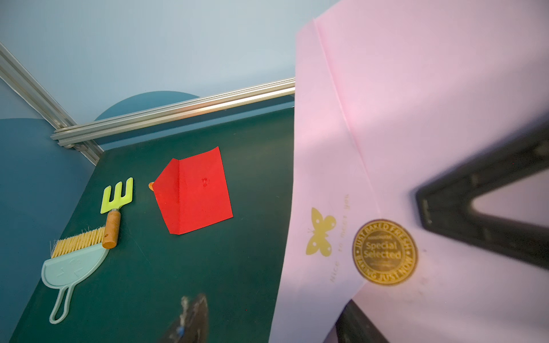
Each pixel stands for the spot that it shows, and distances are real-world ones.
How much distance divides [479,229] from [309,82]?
0.096m

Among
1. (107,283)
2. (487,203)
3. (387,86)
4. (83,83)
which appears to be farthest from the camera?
(83,83)

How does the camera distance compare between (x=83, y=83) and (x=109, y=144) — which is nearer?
(x=83, y=83)

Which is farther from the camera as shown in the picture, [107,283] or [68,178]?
[68,178]

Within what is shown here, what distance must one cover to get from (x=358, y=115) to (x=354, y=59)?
0.028m

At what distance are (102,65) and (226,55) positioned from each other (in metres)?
0.281

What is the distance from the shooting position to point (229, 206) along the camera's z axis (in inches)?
15.65

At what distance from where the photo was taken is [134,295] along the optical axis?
0.320 m

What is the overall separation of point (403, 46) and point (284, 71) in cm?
51.0

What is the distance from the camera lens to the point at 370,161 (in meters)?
0.092

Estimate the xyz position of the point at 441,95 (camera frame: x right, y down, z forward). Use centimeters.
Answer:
(6.9, -3.5, 7.8)

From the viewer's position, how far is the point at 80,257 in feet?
1.198

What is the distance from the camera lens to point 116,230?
38.3 cm

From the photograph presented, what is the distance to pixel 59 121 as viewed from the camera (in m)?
0.476

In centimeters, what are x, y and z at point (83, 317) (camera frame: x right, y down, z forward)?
(-30.4, 19.7, 30.9)

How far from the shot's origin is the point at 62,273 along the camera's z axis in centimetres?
35.1

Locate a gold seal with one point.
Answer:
(385, 252)

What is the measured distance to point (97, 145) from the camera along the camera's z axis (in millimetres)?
556
